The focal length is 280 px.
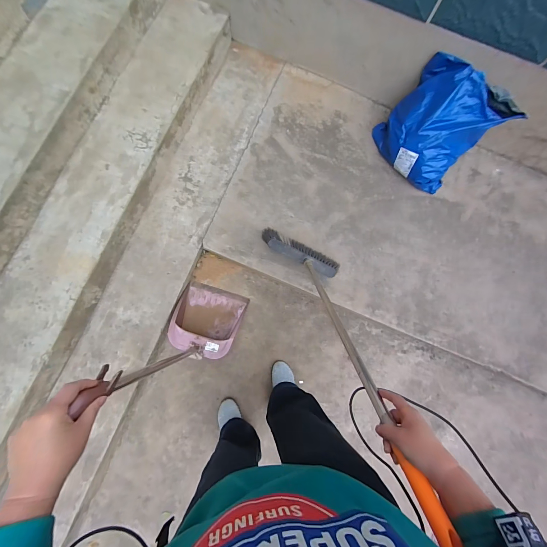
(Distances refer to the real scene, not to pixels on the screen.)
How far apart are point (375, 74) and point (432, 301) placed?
95.1 cm

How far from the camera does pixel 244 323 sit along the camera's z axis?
116.8 cm

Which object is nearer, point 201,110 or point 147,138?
point 147,138

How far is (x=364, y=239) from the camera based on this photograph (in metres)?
1.175

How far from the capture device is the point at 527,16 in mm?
814

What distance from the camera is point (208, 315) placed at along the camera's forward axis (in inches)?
45.29

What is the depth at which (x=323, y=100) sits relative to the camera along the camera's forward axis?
49.75 inches

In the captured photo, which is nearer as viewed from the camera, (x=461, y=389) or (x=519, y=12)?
(x=519, y=12)

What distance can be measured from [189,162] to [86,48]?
47.6 cm

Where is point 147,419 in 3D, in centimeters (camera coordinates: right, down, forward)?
(-49.6, 57.2, 108.7)

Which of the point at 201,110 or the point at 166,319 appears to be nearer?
the point at 166,319

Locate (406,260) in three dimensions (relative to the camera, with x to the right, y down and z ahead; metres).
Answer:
(0.567, -0.058, 1.183)

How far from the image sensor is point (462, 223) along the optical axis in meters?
1.220

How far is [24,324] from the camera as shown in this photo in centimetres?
92.0

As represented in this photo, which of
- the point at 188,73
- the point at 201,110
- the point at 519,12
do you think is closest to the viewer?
the point at 519,12

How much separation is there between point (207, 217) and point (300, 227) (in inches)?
15.14

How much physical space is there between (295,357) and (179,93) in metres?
1.146

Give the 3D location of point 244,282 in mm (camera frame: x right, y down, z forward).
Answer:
(-125, 39, 1182)

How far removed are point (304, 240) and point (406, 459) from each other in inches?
32.96

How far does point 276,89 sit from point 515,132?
103.4cm

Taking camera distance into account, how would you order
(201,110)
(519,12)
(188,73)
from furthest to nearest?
(201,110) → (188,73) → (519,12)

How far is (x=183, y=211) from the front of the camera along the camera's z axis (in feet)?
3.722

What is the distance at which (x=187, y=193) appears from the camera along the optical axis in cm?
114.9
